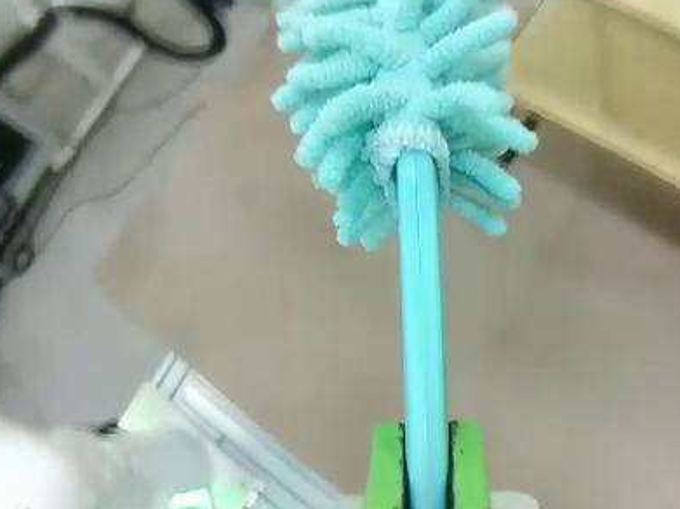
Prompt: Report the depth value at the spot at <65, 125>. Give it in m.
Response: 2.152 m or so.

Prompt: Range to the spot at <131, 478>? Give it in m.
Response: Roughly 0.683 m from the viewpoint.

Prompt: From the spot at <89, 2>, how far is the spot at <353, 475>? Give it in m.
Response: I'd say 0.597 m.

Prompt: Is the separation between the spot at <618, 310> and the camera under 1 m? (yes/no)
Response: yes

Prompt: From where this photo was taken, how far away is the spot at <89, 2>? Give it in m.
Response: Approximately 0.634 m.

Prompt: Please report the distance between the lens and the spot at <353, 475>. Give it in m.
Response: Depth: 0.638 m.

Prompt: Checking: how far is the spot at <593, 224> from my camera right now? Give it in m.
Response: 0.625 m, roughly.

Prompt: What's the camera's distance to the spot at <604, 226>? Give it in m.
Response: Close to 0.622 m.

